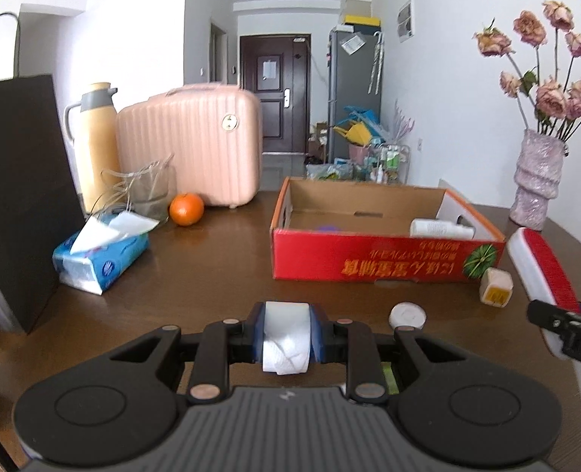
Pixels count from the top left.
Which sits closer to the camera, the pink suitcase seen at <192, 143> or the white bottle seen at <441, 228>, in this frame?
Pretty sure it's the white bottle.
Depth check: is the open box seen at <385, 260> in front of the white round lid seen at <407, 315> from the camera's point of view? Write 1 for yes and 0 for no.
0
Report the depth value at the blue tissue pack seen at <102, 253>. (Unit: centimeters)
About 31.7 cm from the camera.
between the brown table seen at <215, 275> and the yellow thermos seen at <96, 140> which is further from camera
I think the yellow thermos.
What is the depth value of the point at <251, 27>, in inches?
About 146.9 in from the camera.
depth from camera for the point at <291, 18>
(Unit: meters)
3.623 m or so.
